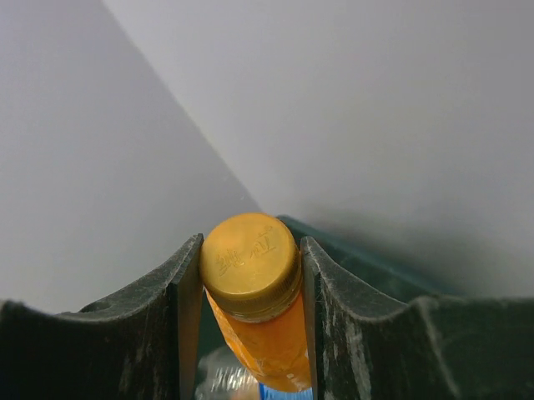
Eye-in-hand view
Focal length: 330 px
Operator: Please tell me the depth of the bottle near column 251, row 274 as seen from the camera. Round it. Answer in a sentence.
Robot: From where the picture was taken, the bottle near column 251, row 274 is about 12 cm away.
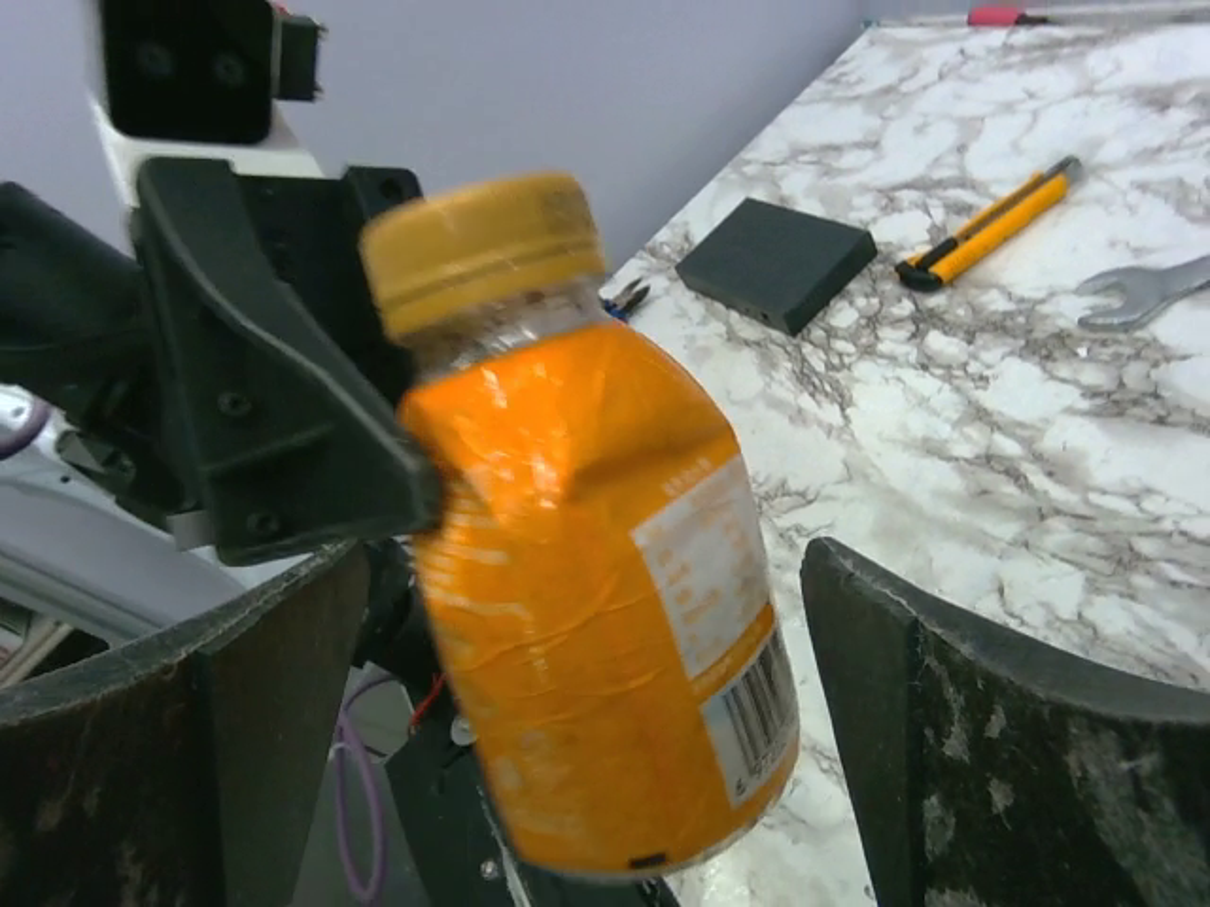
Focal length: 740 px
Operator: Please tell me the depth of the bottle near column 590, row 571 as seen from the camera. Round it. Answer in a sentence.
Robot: From where the picture was taken, the bottle near column 590, row 571 is about 12 cm away.
